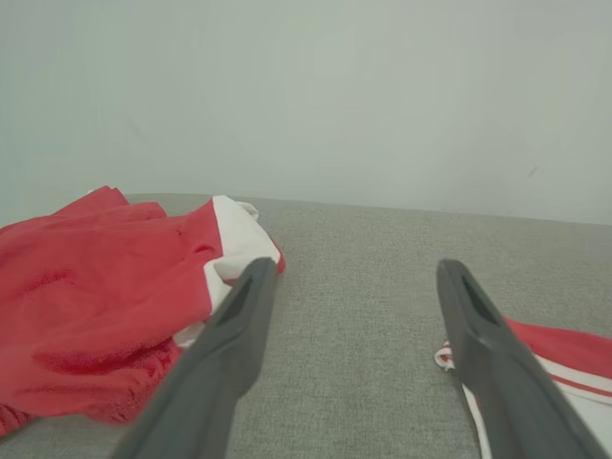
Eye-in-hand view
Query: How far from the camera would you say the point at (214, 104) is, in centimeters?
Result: 58.5 cm.
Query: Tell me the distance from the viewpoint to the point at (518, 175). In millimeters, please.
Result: 576 mm.
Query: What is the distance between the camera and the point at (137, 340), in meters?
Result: 0.192 m.
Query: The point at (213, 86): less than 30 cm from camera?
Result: No.
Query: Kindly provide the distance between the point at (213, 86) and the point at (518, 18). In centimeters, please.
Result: 40.3 cm.
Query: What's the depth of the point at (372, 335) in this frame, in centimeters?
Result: 24.7 cm.
